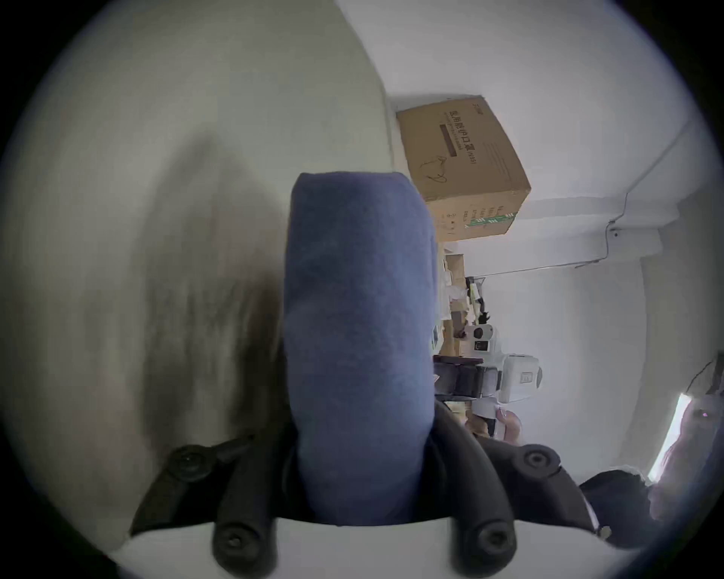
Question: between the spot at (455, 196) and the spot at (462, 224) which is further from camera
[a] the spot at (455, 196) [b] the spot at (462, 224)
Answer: [b] the spot at (462, 224)

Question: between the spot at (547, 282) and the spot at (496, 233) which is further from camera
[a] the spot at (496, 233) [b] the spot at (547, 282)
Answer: [b] the spot at (547, 282)

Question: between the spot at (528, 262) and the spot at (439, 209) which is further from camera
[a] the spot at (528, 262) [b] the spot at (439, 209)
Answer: [a] the spot at (528, 262)

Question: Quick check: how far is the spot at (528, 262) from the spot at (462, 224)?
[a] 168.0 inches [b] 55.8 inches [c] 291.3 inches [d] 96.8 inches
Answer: [d] 96.8 inches

